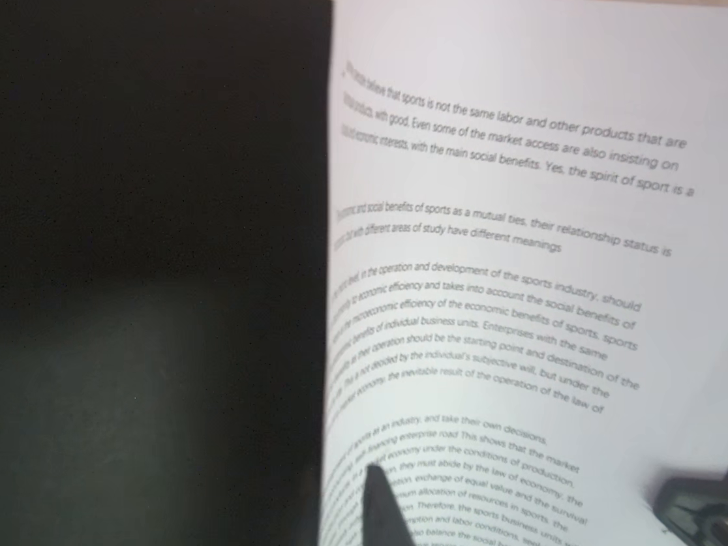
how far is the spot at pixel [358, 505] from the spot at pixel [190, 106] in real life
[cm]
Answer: 14.3 centimeters
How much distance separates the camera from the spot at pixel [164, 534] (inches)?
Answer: 5.9 inches
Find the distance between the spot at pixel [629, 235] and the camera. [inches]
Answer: 6.1 inches
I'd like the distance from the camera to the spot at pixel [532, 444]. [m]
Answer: 0.175 meters
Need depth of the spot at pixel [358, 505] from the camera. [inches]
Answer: 6.7 inches
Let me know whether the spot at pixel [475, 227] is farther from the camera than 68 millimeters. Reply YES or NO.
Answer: YES
